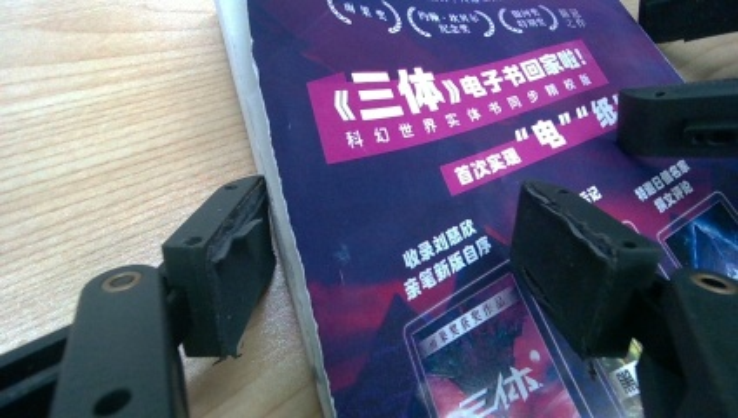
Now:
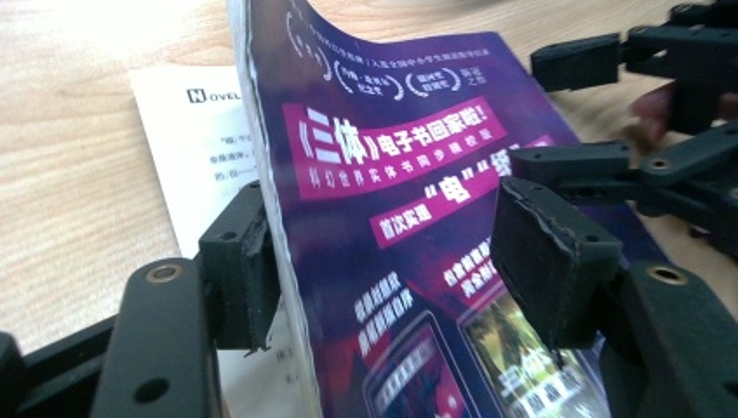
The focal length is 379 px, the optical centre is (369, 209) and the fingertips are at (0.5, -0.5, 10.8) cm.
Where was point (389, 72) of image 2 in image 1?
[479, 7]
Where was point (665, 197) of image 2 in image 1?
out of view
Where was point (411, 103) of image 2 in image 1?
[504, 40]
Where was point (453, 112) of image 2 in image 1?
[550, 52]
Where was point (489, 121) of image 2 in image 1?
[589, 66]
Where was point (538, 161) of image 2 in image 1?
[661, 99]
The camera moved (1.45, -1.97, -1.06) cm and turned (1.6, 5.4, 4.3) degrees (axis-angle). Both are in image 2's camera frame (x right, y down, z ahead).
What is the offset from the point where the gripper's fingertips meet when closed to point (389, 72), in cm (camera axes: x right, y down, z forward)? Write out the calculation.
Match in image 1: (479, 7)
Lens distortion: small
Without the rotation = (479, 7) rotated by (-1.6, -5.4, -4.3) degrees = (426, 18)
Parallax in y = 18 - 72 = -54 px
Pixels from centre = 18 - 209 = -191 px
Depth = (focal length · move down - pixels from centre · move ahead) / parallax = (379 · (-1.97) - (-191) · (-1.06)) / (-54) = (-746.63 - 202.46) / (-54) = -949.09 / (-54) = 17.6 cm
Right of the camera = (x - centre x) · depth / focal length = (389 - 369) · 17.6 / 379 = 0.9 cm
Down from the camera = (y - centre y) · depth / focal length = (72 - 209) · 17.6 / 379 = -6.4 cm
Offset = (right, down, depth) - fingertips = (0.9, -6.4, 17.6) - (0.5, -0.5, 10.8) = (0.4, -5.9, 6.8) cm
Between the fingers? no
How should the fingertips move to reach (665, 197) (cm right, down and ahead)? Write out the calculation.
Match in image 1: out of view, so can't triangulate
Estimated depth ≈ 12.0 cm
Right of the camera = (x - centre x) · depth / focal length = (665 - 369) · 12.0 / 379 = 9.4 cm
Down from the camera = (y - centre y) · depth / focal length = (197 - 209) · 12.0 / 379 = -0.4 cm
Offset = (right, down, depth) - fingertips = (9.4, -0.4, 12.0) - (0.5, -0.5, 10.8) = (8.9, 0.1, 1.2) cm
Between the fingers? no
